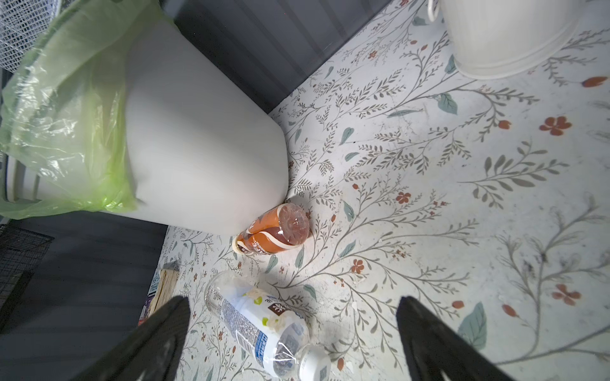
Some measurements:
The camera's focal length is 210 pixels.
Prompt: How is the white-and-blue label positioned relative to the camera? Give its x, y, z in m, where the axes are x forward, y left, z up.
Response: 0.238, 0.036, -0.146

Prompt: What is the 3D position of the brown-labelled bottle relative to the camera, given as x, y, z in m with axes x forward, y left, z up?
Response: 0.277, 0.026, -0.055

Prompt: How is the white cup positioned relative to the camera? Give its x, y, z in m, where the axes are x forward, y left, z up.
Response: 0.181, -0.179, 0.122

